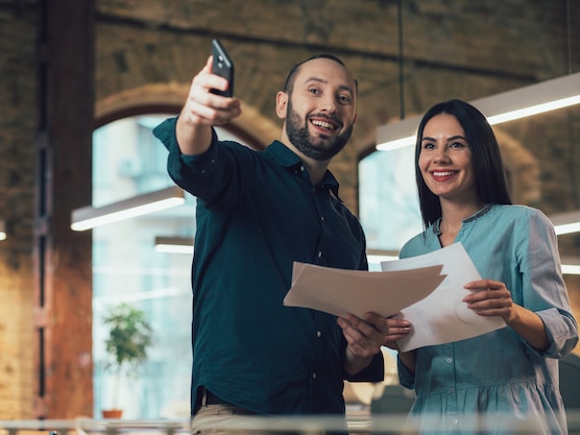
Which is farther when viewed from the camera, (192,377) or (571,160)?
(571,160)

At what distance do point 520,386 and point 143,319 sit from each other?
6585mm

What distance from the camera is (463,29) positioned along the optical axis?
10.7 m

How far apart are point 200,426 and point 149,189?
7.60m

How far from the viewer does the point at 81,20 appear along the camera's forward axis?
27.6ft

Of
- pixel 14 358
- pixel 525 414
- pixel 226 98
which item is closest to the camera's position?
pixel 226 98

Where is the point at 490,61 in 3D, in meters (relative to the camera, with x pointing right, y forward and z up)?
(2.03, 10.79, 1.58)

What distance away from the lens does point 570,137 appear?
11.1m

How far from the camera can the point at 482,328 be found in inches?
81.4

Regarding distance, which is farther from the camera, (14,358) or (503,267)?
(14,358)

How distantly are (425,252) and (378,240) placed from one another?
802cm

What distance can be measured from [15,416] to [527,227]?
6.84 metres

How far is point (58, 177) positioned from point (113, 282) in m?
1.35

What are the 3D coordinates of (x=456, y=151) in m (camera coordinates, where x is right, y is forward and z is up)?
(0.36, 2.30, 0.14)

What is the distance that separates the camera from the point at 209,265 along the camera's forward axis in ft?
6.94

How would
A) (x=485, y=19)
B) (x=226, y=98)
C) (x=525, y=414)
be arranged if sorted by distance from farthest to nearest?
(x=485, y=19) > (x=525, y=414) > (x=226, y=98)

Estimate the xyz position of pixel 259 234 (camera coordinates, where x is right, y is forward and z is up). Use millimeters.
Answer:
(-61, 2111, -33)

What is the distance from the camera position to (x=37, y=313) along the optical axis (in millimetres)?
8168

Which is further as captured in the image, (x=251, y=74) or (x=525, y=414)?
(x=251, y=74)

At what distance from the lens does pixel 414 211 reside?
10625mm

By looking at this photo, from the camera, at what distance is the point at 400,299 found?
199 cm

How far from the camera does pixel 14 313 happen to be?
838cm

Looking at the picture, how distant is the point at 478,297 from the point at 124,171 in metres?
7.61
